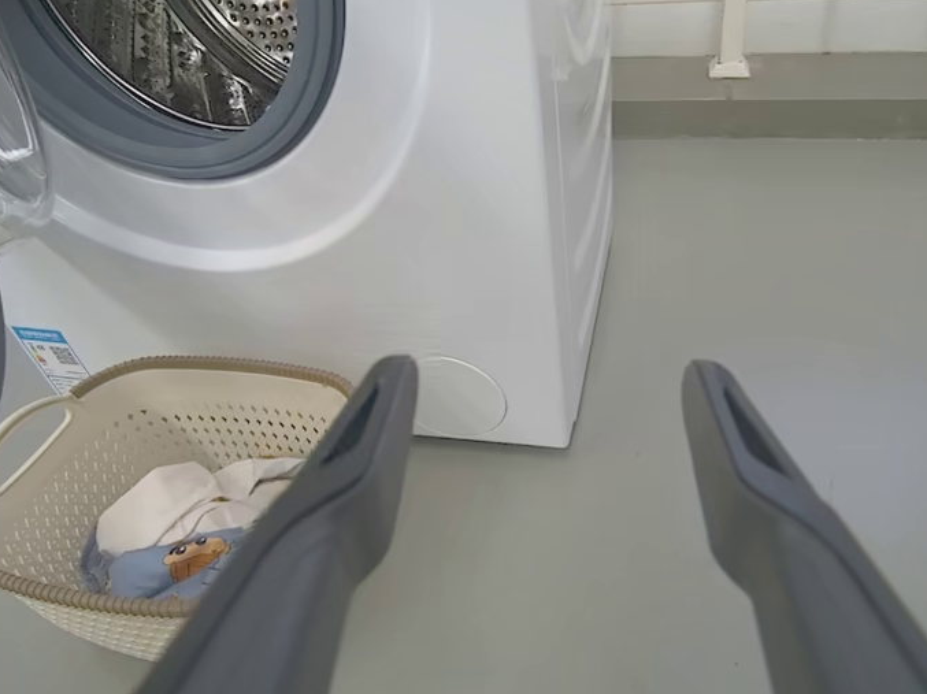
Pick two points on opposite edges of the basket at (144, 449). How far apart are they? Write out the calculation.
True size ≈ 22.9 cm
Opposite edges: (30, 605), (213, 357)
Apparent size = √((213 - 30)² + (605 - 357)²) = 308 px
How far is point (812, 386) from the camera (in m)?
0.658
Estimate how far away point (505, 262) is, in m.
0.494
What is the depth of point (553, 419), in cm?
58.0
